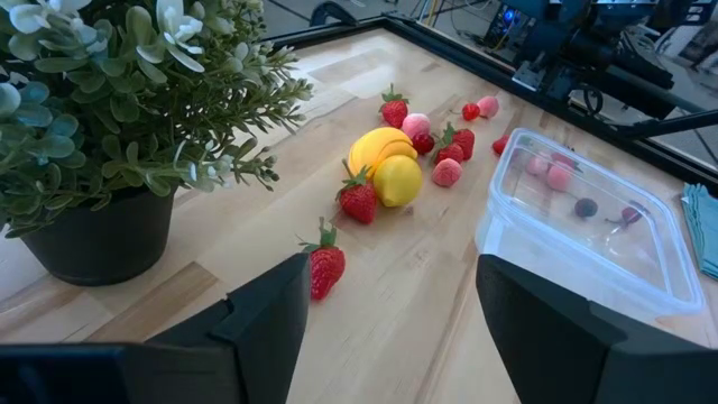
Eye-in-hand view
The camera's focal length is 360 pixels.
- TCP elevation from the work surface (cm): 11.5
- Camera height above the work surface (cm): 20.3
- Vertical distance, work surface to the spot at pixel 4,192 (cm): 7.2
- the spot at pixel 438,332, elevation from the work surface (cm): 0.0
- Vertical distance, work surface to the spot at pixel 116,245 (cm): 1.8
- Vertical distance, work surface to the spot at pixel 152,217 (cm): 2.9
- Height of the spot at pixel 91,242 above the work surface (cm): 2.4
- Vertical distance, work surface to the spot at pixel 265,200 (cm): 0.0
